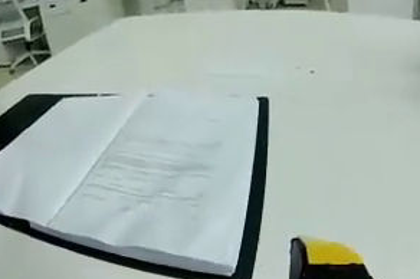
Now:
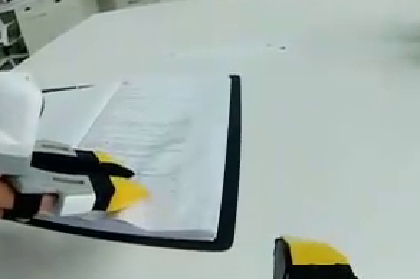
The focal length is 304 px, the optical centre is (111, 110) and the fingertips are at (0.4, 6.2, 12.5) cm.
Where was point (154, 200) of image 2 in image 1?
[174, 225]
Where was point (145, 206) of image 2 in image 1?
[165, 230]
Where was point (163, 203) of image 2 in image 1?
[183, 229]
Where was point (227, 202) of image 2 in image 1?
[249, 233]
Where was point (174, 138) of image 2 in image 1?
[200, 162]
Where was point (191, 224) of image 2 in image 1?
[211, 256]
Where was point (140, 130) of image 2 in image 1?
[164, 148]
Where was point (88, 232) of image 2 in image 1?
[103, 253]
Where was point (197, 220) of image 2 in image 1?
[217, 252]
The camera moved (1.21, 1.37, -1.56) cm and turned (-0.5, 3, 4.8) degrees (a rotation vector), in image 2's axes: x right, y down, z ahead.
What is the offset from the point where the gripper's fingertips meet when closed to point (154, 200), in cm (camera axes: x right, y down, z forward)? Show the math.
Same point in image 1: (174, 225)
Lens distortion: too large to triangulate
Depth ≈ 27.4 cm
Right of the camera ≈ 4.0 cm
Down from the camera ≈ 8.5 cm
From the fingertips = (right, down, depth) − fingertips = (4.0, 8.5, 27.4) − (0.4, 6.2, 12.5) = (3.6, 2.3, 14.9) cm
Is that point where the fingertips would close? no
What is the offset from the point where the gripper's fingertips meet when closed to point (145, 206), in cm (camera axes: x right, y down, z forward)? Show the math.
Same point in image 1: (165, 230)
Lens distortion: too large to triangulate
Depth ≈ 27.0 cm
Right of the camera ≈ 3.2 cm
Down from the camera ≈ 8.9 cm
From the fingertips = (right, down, depth) − fingertips = (3.2, 8.9, 27.0) − (0.4, 6.2, 12.5) = (2.8, 2.7, 14.5) cm
Is that point where the fingertips would close? no
